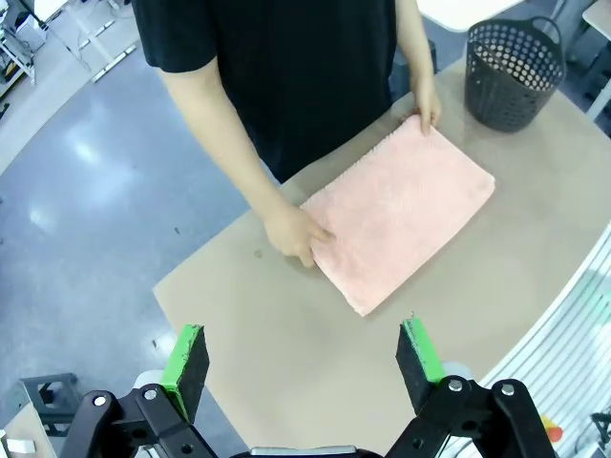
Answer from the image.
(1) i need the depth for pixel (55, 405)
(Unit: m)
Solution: The depth is 1.583 meters.
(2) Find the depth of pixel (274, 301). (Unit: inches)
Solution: Roughly 27.7 inches.
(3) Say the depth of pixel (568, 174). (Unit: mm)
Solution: The camera is 673 millimeters from pixel (568, 174).
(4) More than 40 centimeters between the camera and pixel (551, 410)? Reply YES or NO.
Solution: YES
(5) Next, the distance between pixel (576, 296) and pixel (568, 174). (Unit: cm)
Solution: approx 31.9 centimeters
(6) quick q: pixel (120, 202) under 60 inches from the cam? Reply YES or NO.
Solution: NO
